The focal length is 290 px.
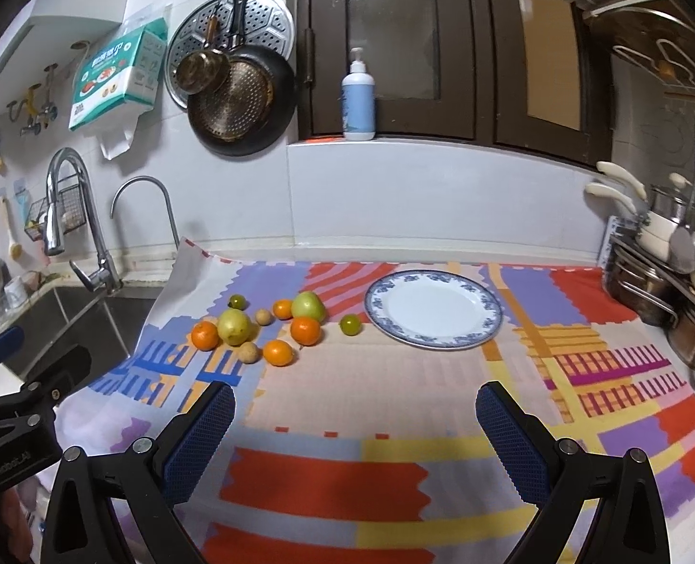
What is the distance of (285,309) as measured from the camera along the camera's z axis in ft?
1.399

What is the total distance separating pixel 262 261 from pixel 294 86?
14.16 inches

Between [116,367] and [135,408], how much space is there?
15.8 centimetres

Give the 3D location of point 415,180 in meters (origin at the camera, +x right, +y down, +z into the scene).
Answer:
(0.125, -0.188, 0.512)

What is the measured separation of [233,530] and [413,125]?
0.670 metres

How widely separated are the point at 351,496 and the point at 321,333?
235mm

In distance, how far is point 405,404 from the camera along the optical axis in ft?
0.948

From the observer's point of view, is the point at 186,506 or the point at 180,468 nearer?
the point at 180,468

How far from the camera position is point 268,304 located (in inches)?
18.87

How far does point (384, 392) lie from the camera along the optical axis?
307 millimetres

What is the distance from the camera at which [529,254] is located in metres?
0.542

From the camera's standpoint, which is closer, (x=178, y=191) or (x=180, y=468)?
(x=180, y=468)

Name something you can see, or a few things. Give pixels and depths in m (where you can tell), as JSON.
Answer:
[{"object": "rack", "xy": [688, 291]}, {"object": "yellow-green pear-like fruit", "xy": [233, 326], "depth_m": 0.365}, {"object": "blue-rimmed white plate", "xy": [383, 297], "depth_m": 0.470}, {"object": "green apple", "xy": [309, 305], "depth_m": 0.399}]

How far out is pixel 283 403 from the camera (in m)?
0.295

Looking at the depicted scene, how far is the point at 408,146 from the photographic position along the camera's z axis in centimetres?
48.3

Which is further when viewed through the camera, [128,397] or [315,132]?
[315,132]

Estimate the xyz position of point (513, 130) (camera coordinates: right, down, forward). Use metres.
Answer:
(0.346, -0.326, 0.491)

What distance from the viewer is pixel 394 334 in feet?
1.241
